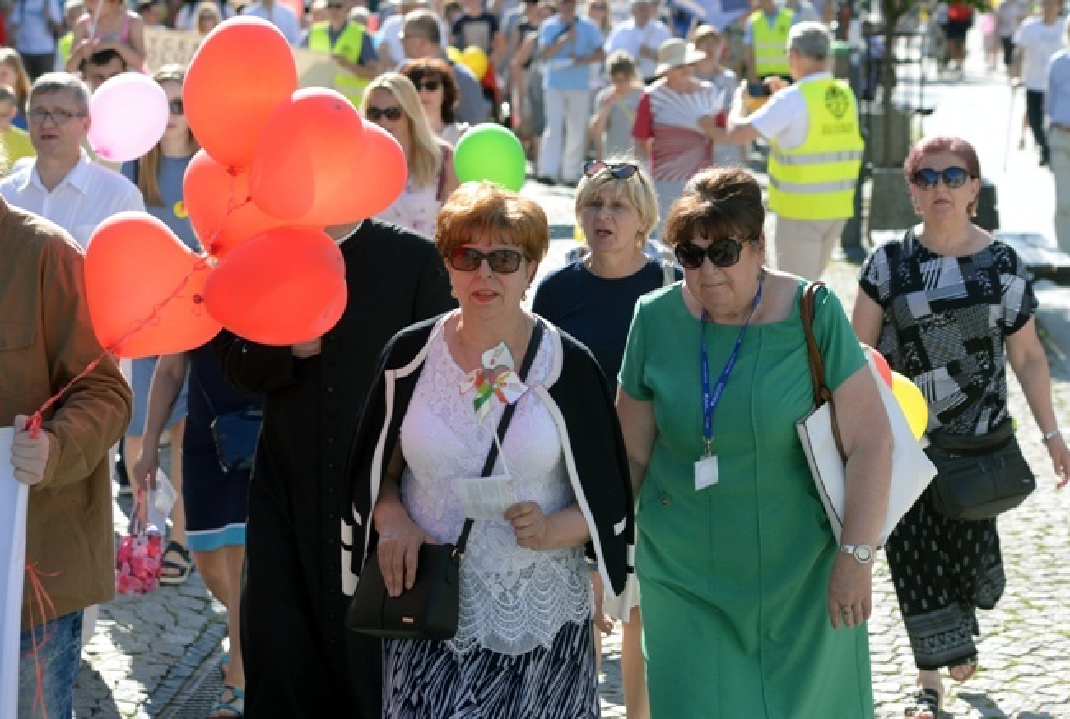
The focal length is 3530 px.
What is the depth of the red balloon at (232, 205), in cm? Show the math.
Opposite edges: (201, 150), (245, 240)
Real size ≈ 25.4 cm
Apparent size = √((245 − 201)² + (240 − 150)²) = 100 px
Depth = focal length × real size / apparent size = 3530 × 25.4 / 100 = 896.6 cm
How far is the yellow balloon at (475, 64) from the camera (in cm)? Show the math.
Opposite edges: (462, 49), (485, 75)
Real size ≈ 34.1 cm
Apparent size = √((485 − 462)² + (75 − 49)²) = 35 px
Depth = focal length × real size / apparent size = 3530 × 34.1 / 35 = 3439.2 cm
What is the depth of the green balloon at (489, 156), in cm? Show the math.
Opposite edges: (453, 158), (525, 158)
Real size ≈ 29.8 cm
Apparent size = 525 − 453 = 72 px
Depth = focal length × real size / apparent size = 3530 × 29.8 / 72 = 1461.0 cm
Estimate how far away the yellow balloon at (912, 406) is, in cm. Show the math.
Opposite edges: (892, 371), (923, 436)
Real size ≈ 21.5 cm
Apparent size = √((923 − 892)² + (436 − 371)²) = 72 px
Depth = focal length × real size / apparent size = 3530 × 21.5 / 72 = 1054.1 cm
